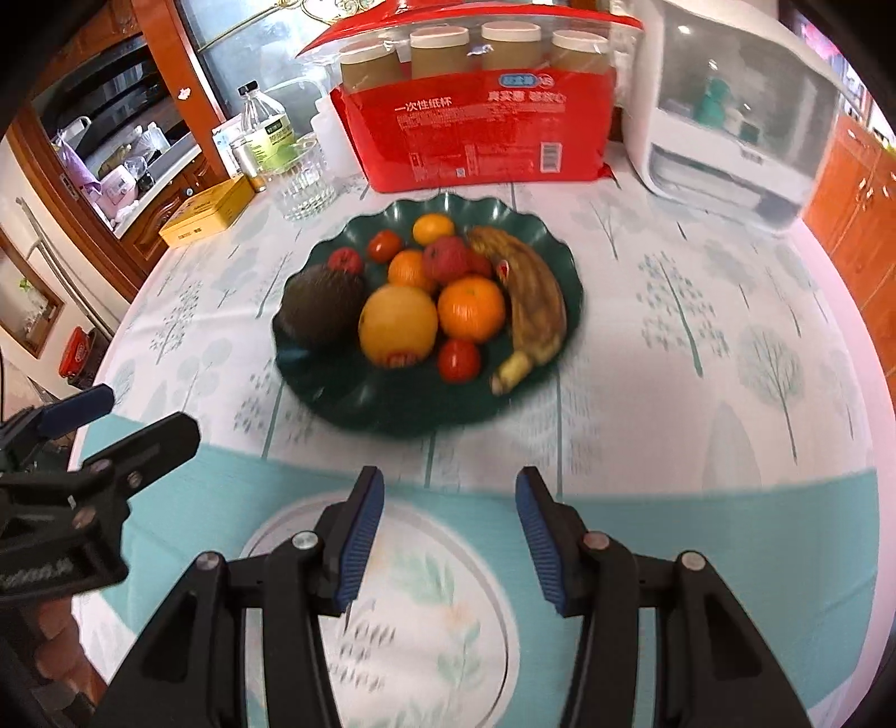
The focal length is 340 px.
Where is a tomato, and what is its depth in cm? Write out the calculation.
Pixel: (458, 357)
Endpoints: (438, 361), (480, 361)
Size in pixels = 480 − 438 = 42 px
True size ≈ 2.7 cm
Distance from the camera = focal length × true size / size in pixels = 340 × 2.7 / 42 = 21.9 cm
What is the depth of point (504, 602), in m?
0.165
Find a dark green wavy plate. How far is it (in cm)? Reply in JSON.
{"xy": [356, 395], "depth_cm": 22.9}
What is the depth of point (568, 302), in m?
0.224
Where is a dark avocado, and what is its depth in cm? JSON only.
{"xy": [322, 304], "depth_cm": 21.4}
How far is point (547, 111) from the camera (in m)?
0.242
